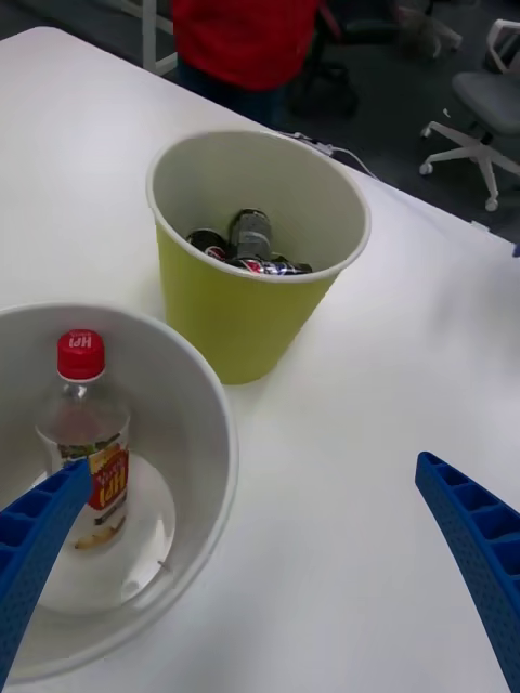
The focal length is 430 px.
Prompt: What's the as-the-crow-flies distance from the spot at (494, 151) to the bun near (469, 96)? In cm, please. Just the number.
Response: Not found.

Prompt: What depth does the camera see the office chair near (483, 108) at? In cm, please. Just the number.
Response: 208.0

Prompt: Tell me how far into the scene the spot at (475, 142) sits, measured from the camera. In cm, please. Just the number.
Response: 243.3

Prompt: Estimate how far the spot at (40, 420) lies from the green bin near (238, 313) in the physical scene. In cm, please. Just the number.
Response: 17.9

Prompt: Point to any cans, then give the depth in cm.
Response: (249, 246), 45.6 cm

